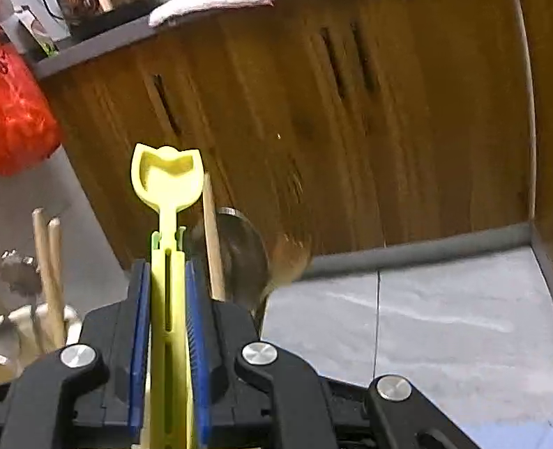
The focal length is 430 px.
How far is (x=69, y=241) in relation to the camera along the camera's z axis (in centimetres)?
109.7

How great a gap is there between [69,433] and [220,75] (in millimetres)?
924

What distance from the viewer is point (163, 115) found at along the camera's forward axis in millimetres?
983

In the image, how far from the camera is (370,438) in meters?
0.073

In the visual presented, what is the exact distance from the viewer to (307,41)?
836mm

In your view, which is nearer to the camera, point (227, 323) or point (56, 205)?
point (227, 323)

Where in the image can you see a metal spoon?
(238, 257)

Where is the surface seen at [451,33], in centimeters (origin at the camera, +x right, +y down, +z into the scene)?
(38.3, -36.8, 77.3)

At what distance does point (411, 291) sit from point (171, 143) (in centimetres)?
71.9

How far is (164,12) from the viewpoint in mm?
808

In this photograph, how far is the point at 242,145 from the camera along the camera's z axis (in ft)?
3.269

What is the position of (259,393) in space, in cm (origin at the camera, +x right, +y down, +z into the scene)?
(-0.2, 3.3, 7.9)

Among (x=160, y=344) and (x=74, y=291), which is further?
(x=74, y=291)

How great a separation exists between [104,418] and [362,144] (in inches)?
36.73

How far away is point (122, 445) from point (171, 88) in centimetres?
96.7

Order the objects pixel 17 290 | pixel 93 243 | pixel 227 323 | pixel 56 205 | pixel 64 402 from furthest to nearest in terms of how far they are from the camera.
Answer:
pixel 93 243 → pixel 56 205 → pixel 17 290 → pixel 227 323 → pixel 64 402

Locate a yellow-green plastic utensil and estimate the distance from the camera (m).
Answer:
[167,241], 0.131 m

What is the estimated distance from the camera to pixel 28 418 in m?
0.056

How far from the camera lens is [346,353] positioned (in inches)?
37.96
